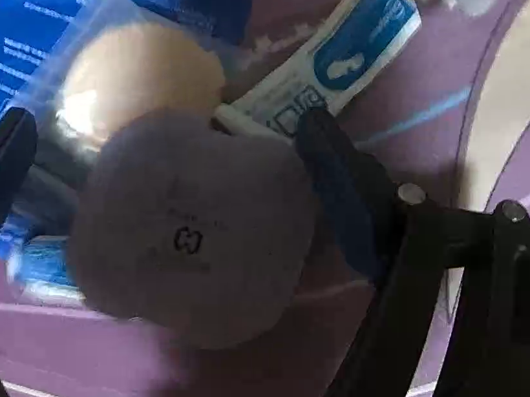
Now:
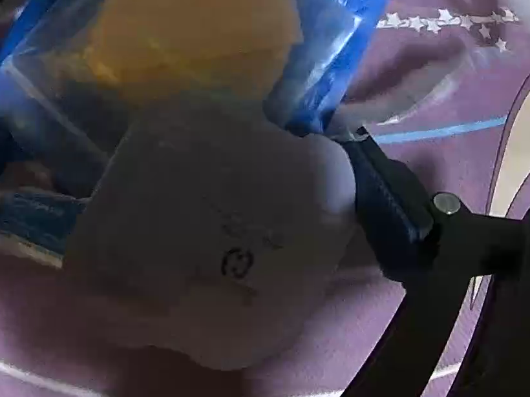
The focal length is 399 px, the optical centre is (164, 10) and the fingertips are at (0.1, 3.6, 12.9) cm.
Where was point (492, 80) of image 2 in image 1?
[449, 47]
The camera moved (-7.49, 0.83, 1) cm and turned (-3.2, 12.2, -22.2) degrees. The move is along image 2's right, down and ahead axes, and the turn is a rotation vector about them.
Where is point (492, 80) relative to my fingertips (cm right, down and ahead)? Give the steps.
In image 1: (449, 47)
Lens distortion: too large to triangulate
Depth by eye ≈ 11.8 cm
Right of the camera ≈ 13.2 cm
Down from the camera ≈ 2.8 cm
From the fingertips = (right, down, depth) - fingertips = (13.2, 2.8, 11.8) - (0.1, 3.6, 12.9) = (13.1, -0.8, -1.1) cm
Between the fingers? no
